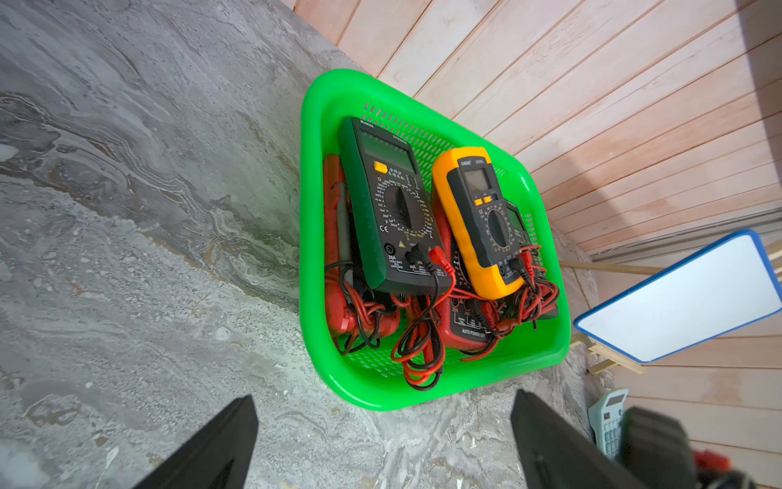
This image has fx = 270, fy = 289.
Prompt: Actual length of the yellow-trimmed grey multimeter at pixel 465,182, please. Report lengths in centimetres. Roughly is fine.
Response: 14 cm

